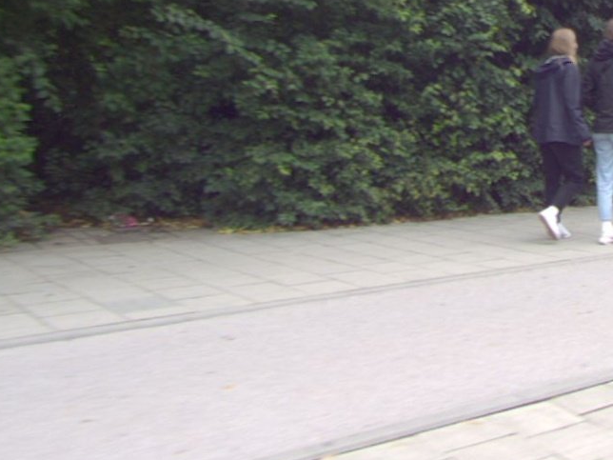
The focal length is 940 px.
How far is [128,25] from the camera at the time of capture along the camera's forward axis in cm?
820

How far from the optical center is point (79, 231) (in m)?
8.38

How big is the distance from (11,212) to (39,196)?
1.83 ft

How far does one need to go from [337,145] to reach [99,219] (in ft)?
7.17

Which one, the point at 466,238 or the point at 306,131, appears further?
the point at 306,131

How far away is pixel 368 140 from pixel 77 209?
2640 millimetres

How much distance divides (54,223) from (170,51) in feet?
5.40

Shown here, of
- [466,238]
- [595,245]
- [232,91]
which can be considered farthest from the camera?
[232,91]

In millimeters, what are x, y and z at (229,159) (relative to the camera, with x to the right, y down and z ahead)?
(-658, -608, 8608)

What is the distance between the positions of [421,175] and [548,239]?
1654 mm

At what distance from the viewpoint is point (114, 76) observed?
342 inches

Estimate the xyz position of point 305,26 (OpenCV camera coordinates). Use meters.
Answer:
(-0.02, -1.78, 8.62)

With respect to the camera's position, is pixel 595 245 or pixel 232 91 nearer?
pixel 595 245

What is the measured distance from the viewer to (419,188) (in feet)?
29.3

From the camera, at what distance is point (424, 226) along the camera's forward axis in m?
8.51

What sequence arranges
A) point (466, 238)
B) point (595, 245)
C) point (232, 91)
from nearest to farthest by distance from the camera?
point (595, 245) < point (466, 238) < point (232, 91)

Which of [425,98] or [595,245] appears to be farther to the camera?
[425,98]

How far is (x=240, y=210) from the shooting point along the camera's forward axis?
8750 mm

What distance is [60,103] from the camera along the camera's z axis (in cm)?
912

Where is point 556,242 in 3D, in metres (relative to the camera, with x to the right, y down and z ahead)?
(1.96, 0.11, 7.33)

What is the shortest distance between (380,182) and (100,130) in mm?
2524

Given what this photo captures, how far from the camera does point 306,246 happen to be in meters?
7.48

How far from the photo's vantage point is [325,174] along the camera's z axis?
849 centimetres
